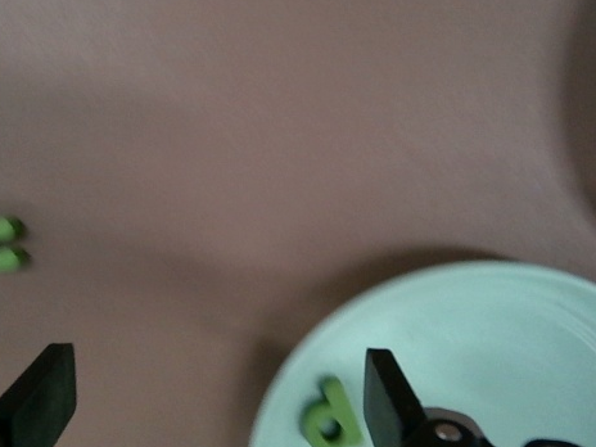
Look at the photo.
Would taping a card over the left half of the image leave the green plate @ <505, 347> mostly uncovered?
yes

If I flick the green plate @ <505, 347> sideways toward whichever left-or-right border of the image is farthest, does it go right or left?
left

